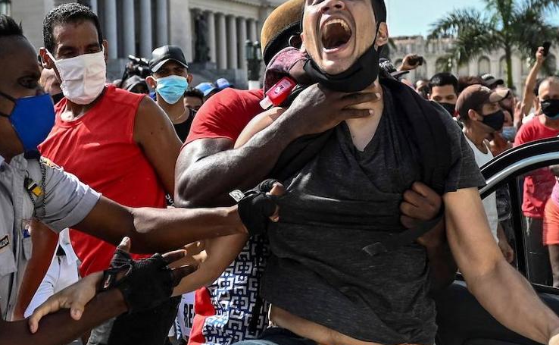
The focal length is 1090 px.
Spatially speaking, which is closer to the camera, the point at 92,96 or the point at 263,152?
the point at 263,152

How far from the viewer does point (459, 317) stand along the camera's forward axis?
12.8ft

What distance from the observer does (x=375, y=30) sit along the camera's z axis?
2.97 metres

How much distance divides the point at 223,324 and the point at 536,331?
0.94m

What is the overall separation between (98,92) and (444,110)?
1.91 meters

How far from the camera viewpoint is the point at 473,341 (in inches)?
152

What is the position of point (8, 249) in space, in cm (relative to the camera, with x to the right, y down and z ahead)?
(-70, 20, 282)

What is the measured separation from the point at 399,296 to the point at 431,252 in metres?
0.17

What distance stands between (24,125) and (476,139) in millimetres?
4615

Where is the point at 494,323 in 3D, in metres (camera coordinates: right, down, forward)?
(0.76, 0.53, 3.80)

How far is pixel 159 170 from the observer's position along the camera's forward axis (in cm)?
445

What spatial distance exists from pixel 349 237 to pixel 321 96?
1.24 ft

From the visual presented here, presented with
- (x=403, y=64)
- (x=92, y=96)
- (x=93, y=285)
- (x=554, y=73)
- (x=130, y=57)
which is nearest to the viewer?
(x=93, y=285)

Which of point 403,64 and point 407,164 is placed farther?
point 403,64

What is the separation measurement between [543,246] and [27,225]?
1.91m

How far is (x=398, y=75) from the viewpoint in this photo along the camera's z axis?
383 centimetres

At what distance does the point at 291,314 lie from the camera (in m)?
2.94

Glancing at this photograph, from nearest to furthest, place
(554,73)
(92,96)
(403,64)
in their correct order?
(92,96) → (403,64) → (554,73)

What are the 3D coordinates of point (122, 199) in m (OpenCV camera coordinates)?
(-0.63, 0.11, 4.36)

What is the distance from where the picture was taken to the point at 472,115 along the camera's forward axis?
706cm

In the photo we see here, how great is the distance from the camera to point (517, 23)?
2932cm

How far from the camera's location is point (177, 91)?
8.26 meters
